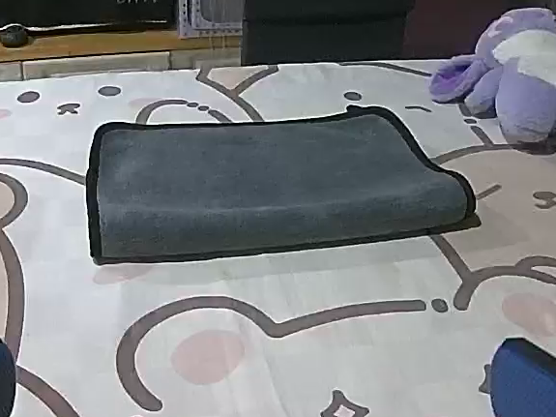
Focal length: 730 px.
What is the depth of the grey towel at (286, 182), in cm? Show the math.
Actual size: about 29.6 cm
Edge pixels: (87, 196), (452, 172)
Size in the image = sqrt((452 - 87)^2 + (196 - 172)^2) = 366 px
Distance = focal length * actual size / size in the image = 730 * 29.6 / 366 = 59.0 cm
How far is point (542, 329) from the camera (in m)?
0.464
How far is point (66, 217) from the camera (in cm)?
56.0
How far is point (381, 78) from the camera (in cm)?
81.8
